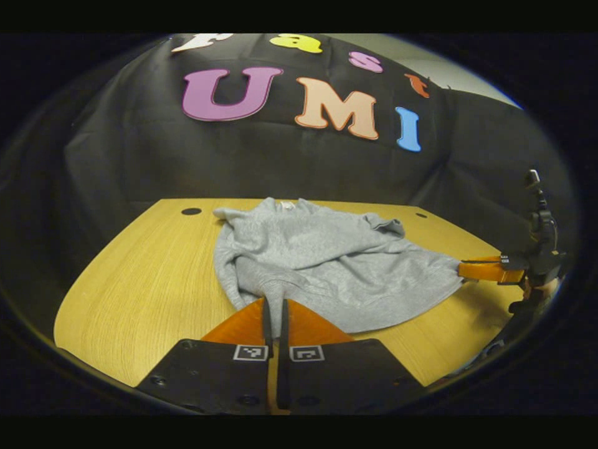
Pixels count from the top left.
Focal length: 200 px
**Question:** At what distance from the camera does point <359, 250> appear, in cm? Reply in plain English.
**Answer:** 37.1 cm.

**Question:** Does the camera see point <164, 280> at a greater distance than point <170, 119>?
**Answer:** No

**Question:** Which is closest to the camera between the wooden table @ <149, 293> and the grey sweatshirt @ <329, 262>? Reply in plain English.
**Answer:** Closer: the wooden table

